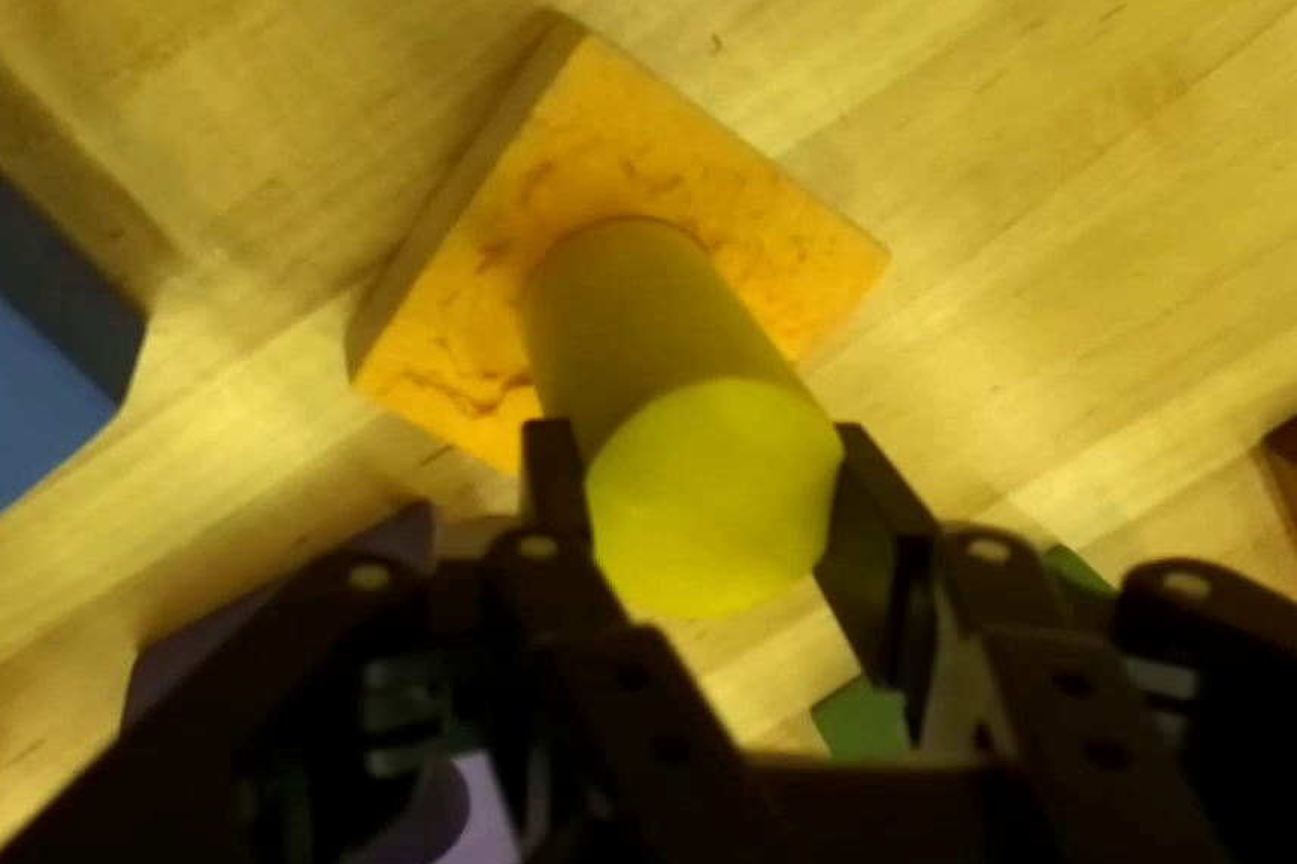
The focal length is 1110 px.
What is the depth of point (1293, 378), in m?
0.257
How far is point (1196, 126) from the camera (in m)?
0.226
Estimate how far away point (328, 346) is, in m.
0.219
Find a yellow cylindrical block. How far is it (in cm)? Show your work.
Location: (709, 443)
Endpoints: (580, 449), (793, 372)
Size in pixels = √((793 − 580)² + (449 − 372)²) = 226 px
Real size ≈ 3.1 cm
Depth = focal length × real size ÷ size in pixels = 1110 × 3.1 ÷ 226 = 15.2 cm
